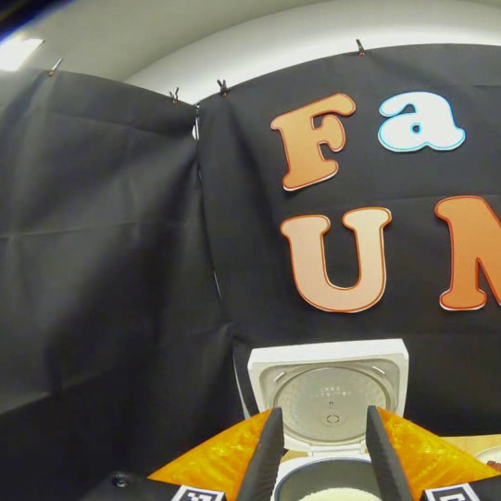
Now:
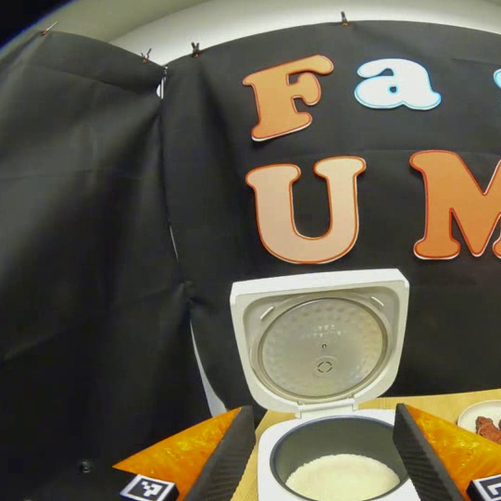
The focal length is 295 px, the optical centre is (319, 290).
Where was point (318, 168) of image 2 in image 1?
[346, 219]
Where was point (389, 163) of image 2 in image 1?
[415, 211]
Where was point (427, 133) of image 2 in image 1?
[452, 176]
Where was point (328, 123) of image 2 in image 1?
[354, 170]
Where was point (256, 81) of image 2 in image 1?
[282, 126]
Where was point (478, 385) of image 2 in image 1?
[498, 429]
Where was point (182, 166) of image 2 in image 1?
[223, 212]
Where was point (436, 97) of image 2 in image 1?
[460, 134]
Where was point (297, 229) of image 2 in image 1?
[329, 279]
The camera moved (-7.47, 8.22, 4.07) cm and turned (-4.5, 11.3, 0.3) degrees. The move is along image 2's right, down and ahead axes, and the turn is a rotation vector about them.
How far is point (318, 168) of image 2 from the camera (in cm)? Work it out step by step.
In image 1: (346, 219)
Lens distortion: too large to triangulate
Depth: about 72.4 cm
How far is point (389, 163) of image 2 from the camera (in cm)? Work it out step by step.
In image 1: (415, 211)
Lens distortion: too large to triangulate
Depth: about 67.5 cm
